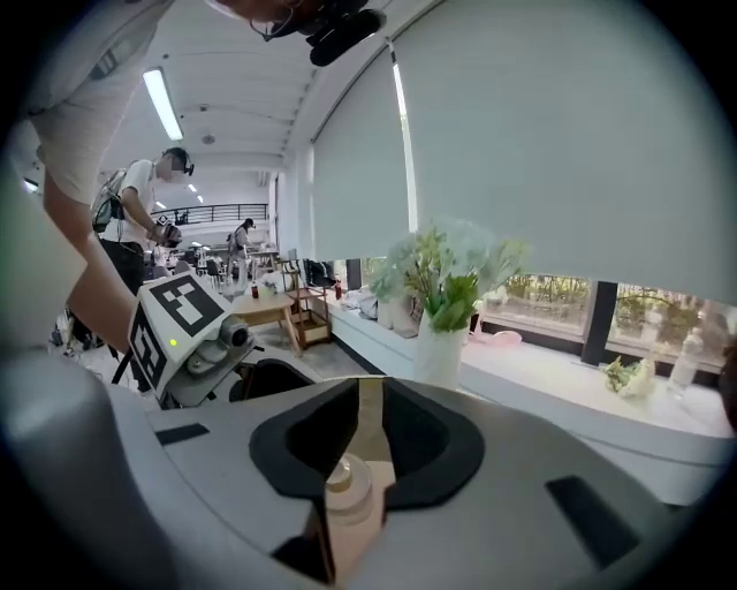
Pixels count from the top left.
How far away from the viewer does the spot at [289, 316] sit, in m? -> 1.35 m.
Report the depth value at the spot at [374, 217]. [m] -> 1.15 m.
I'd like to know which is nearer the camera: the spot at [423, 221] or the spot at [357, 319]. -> The spot at [423, 221].
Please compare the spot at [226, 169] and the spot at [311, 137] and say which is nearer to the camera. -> The spot at [311, 137].
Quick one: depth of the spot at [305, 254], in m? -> 2.36 m.
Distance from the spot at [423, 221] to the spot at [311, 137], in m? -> 2.45 m.
